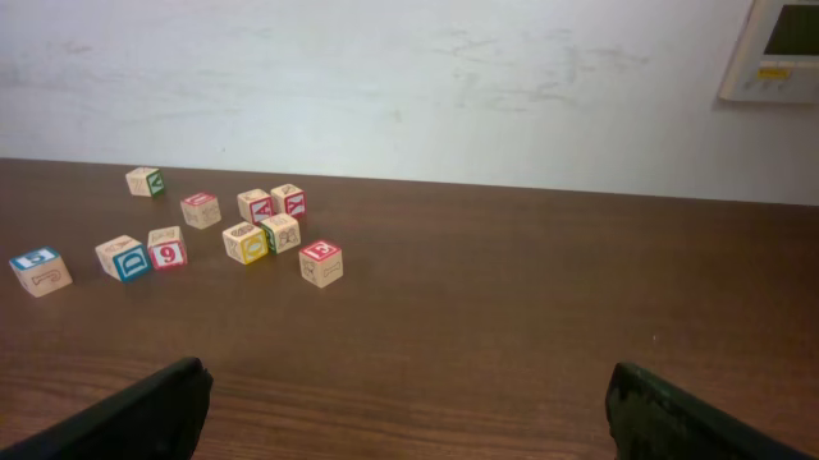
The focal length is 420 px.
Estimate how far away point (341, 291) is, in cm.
39.5
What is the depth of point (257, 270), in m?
0.421
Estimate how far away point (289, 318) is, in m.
0.361
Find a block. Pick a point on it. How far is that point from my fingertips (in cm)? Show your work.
Where the fingertips would meet: at (404, 380), depth ≈ 9.5 cm
Block: at (39, 267), depth ≈ 37.0 cm
Ahead = object depth - fingertip depth = 37.0 - 9.5 = 27.5 cm
Right of the fingertips ≈ -33.0 cm
Down from the fingertips ≈ 0.1 cm
Total distance = sqrt(ahead^2 + right^2 + down^2) = sqrt(27.5^2 + (-33.0)^2 + 0.1^2) = 43.0 cm
